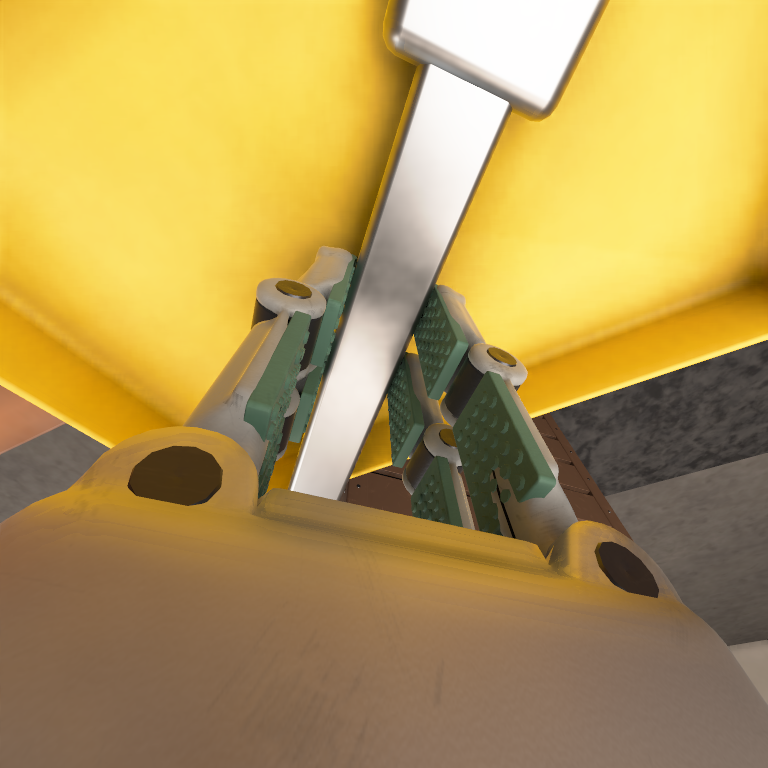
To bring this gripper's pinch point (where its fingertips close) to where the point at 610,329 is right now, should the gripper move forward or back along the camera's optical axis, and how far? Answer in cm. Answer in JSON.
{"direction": "forward", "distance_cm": 4.6}

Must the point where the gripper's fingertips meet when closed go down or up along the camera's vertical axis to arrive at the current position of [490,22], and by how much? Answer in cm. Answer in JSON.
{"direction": "up", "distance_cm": 7.4}

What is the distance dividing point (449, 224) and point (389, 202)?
0.020 meters

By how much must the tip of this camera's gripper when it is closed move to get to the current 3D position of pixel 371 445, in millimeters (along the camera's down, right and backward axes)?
(45, -3, -67)

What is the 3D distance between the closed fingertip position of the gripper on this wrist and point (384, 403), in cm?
7.3

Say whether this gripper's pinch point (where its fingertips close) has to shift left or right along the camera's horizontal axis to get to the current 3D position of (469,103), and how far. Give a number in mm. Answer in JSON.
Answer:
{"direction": "right", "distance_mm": 27}

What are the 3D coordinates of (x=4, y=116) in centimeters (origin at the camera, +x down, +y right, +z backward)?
(-7.7, -10.9, -10.4)

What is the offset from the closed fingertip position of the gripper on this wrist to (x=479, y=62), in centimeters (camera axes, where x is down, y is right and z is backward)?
(-6.8, 2.8, 3.9)

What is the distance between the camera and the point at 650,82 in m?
0.110

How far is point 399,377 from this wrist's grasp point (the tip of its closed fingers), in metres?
0.020

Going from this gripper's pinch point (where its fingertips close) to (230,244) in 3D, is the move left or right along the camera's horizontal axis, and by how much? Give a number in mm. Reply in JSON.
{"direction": "left", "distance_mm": 52}

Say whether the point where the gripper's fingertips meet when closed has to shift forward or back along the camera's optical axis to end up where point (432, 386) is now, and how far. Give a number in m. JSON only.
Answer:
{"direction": "back", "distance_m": 0.024}

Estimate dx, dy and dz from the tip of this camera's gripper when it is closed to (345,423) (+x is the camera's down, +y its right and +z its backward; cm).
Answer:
(2.9, -1.3, -2.9)

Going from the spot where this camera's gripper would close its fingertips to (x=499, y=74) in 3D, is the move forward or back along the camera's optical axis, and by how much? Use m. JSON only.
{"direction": "back", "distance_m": 0.037}

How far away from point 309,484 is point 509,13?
178 millimetres

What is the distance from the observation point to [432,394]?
105mm

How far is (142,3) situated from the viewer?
9.1 cm

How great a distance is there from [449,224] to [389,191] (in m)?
0.021

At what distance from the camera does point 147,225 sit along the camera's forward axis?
127mm

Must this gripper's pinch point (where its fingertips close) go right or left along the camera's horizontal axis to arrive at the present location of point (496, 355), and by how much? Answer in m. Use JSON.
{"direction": "right", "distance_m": 0.033}
